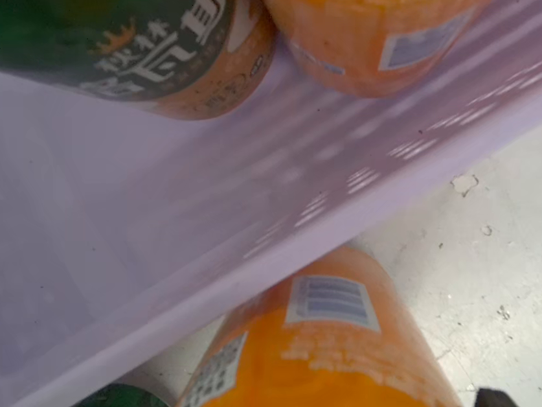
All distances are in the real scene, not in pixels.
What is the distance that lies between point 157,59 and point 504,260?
0.451 ft

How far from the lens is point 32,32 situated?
6.8cm

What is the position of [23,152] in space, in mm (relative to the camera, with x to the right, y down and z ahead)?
(-101, -20, 182)

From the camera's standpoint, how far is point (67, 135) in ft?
0.584

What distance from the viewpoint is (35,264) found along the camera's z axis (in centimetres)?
18.7

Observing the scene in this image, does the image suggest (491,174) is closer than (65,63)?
No

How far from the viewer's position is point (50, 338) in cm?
19.0

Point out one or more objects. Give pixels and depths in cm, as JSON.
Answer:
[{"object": "orange can", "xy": [324, 357], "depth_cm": 7.5}]

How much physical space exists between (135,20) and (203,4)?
0.056 feet

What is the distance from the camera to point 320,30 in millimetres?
83

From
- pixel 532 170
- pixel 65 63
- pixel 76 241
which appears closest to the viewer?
pixel 65 63

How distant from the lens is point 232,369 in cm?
7.8

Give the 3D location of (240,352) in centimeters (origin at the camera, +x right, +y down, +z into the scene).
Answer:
(-0.5, 2.5, 8.2)

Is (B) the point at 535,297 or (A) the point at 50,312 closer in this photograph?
(B) the point at 535,297

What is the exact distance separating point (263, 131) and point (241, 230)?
0.037 m

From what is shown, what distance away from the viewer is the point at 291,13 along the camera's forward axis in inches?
3.26

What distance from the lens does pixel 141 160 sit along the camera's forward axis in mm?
174
